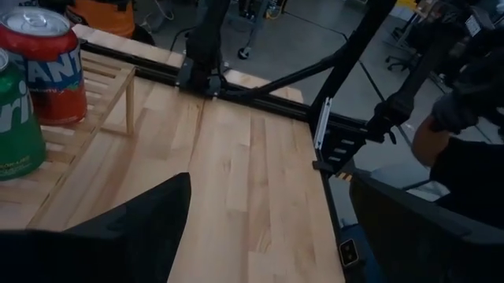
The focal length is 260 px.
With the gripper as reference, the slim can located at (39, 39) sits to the left.
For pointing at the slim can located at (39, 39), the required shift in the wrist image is up.
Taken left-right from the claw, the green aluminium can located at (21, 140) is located twenty-two centimetres to the left.
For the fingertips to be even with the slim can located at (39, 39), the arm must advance sixteen centimetres.
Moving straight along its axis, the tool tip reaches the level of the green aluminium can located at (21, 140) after twelve centimetres.
